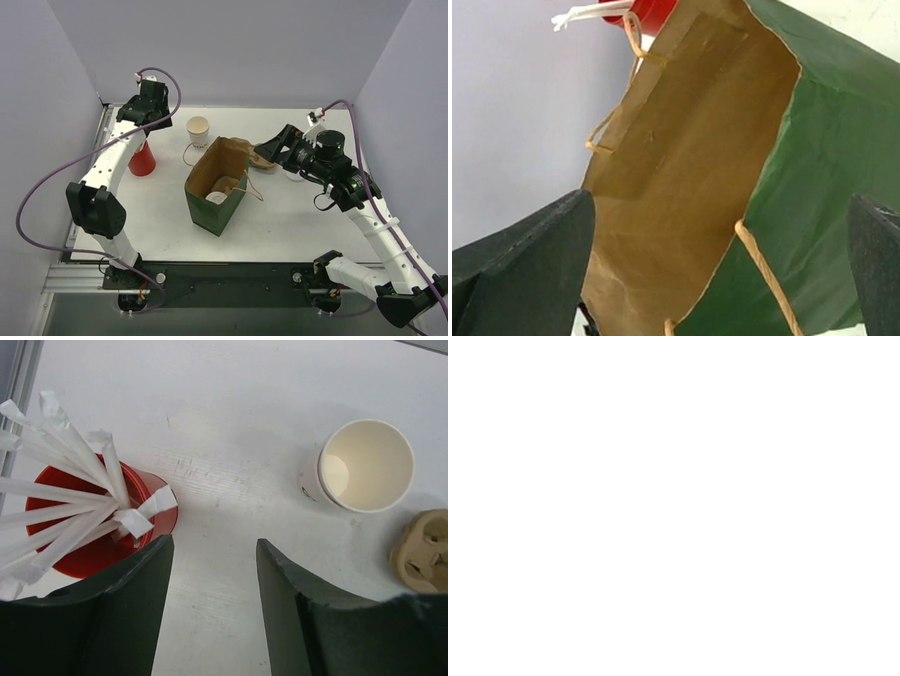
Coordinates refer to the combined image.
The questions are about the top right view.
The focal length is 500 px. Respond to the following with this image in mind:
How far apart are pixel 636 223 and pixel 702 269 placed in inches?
2.60

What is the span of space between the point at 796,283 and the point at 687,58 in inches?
6.01

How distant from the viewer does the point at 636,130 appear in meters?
0.335

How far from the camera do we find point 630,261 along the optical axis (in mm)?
370

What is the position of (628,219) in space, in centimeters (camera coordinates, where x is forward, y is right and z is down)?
(38.3, -3.5, 3.8)

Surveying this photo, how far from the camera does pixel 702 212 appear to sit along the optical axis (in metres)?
0.415

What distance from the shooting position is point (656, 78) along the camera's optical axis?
1.027 feet

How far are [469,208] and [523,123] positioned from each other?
0.151 meters

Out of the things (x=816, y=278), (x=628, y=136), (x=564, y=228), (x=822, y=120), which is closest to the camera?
(x=564, y=228)

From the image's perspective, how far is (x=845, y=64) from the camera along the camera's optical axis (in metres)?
0.246

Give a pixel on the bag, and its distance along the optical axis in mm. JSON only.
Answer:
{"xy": [856, 155], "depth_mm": 242}

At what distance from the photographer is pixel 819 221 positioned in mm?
256

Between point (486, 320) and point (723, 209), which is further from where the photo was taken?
point (723, 209)

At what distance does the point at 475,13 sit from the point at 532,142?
0.214 m

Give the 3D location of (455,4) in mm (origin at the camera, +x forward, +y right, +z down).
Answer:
(719, -310, -232)

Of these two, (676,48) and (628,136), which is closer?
(676,48)

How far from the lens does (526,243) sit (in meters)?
0.104

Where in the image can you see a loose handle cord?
(794, 324)

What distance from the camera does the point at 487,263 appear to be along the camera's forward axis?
9.3cm
